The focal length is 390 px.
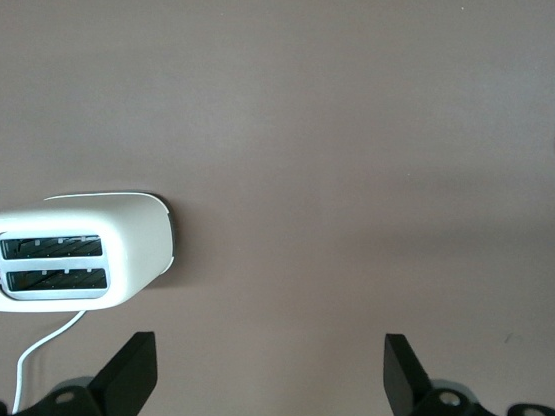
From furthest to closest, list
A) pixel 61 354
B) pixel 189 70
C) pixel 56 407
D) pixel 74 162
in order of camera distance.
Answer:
1. pixel 61 354
2. pixel 74 162
3. pixel 189 70
4. pixel 56 407

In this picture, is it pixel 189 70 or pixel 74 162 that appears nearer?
pixel 189 70

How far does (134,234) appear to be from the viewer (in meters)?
0.497

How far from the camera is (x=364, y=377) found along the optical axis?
64.0 centimetres

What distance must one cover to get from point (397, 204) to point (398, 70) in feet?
0.649

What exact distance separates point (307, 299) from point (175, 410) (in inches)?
12.30

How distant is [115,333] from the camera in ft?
2.186

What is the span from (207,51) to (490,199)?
48.0 centimetres

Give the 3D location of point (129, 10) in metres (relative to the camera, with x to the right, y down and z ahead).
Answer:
(-0.217, -0.291, 0.578)

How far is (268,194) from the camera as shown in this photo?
60.4 cm

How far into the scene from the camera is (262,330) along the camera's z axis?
64.2cm

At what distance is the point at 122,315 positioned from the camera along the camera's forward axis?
2.165 feet

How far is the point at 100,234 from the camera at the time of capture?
0.467 metres

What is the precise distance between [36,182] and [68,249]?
177mm

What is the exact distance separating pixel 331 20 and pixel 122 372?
553 mm

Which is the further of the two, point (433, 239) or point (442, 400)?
point (433, 239)

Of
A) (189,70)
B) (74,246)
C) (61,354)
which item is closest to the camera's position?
(74,246)

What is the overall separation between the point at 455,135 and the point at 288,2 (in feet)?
1.023

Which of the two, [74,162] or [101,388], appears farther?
[74,162]

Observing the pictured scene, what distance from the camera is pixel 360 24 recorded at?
0.552 metres

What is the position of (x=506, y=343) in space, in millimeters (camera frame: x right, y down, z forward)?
(373, 221, 609)

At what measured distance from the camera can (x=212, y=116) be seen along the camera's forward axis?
59.2cm

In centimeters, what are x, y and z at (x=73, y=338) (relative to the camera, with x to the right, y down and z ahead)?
(-35.0, 22.4, 67.5)
